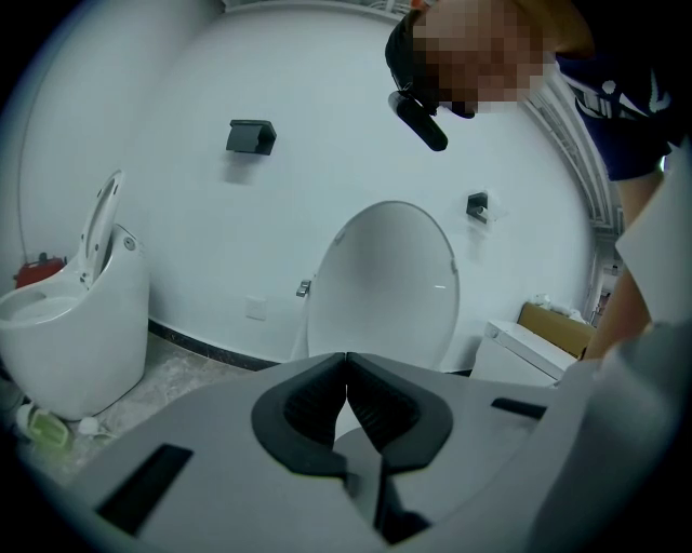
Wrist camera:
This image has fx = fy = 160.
point 413,310 distance from lens: 0.39m.
point 470,264/point 363,294 closer to camera: Point 363,294.
lens-to-point 274,346 distance: 0.74m.
depth reading for point 253,326: 0.71m.
distance camera to point 475,356: 0.97m.
point 474,161 camera range: 0.71m.
range point 470,264 to point 475,356: 0.75m.
